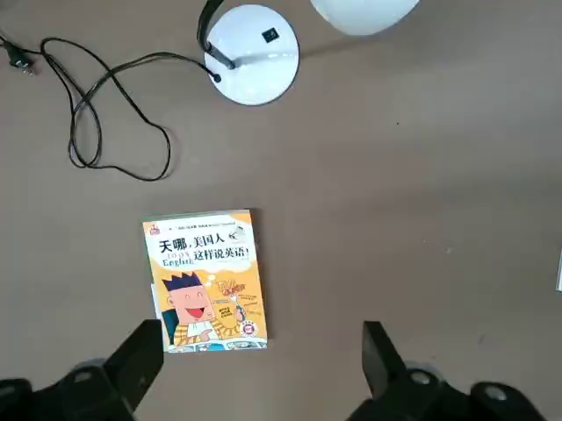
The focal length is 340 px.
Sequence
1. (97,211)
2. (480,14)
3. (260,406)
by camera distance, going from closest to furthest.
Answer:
(480,14)
(97,211)
(260,406)

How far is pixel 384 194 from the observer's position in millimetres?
547

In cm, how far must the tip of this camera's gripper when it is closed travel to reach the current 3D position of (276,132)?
42.1

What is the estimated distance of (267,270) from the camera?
57.9cm

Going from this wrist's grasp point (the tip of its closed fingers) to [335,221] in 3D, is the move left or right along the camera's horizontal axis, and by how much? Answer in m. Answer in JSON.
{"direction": "right", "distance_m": 0.095}

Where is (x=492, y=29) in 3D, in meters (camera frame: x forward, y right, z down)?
(0.495, 0.307, -0.273)

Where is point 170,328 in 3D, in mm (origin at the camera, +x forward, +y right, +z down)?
(587, -193, 196)

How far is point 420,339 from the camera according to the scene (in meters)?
0.592

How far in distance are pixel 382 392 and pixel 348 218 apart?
0.459m

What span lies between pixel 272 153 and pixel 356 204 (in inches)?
6.24

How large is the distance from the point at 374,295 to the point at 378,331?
1.560ft

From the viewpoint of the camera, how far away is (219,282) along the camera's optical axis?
565 mm

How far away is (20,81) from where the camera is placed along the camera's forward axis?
1.765ft

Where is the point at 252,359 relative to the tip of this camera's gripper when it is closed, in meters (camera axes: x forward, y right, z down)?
(0.455, -0.046, 0.209)

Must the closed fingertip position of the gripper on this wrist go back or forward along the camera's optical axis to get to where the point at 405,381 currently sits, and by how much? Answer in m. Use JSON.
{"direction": "back", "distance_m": 0.061}

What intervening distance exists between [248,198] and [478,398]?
1.596 ft

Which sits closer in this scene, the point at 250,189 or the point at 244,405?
the point at 250,189

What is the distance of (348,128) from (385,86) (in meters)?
0.083

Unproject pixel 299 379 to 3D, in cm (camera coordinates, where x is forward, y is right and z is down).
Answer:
(61.6, 3.0, 29.8)

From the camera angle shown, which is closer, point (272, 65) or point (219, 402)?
point (272, 65)

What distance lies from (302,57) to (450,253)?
0.395 meters

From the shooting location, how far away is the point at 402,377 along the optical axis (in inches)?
3.84

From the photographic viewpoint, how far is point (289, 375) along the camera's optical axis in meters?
0.615

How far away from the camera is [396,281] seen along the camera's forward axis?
573 mm

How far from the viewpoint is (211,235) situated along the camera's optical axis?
1.801 feet

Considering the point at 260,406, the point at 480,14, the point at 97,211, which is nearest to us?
the point at 480,14
